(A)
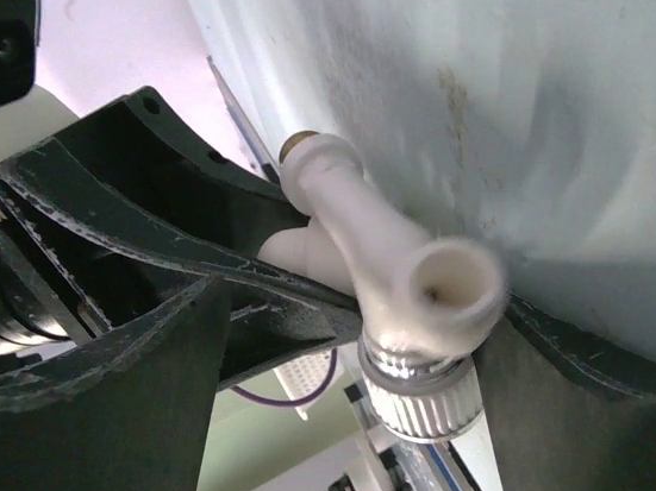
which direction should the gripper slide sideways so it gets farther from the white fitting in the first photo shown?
left
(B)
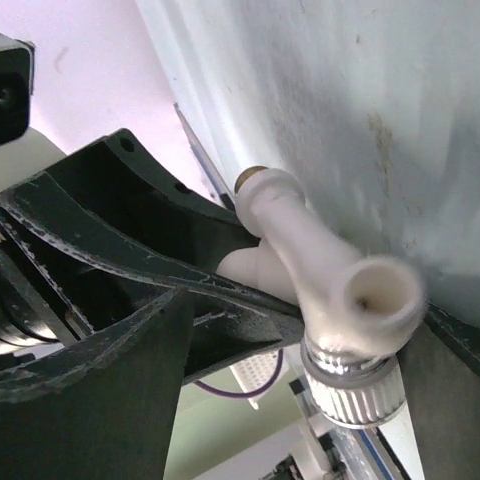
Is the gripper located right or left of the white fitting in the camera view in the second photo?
left
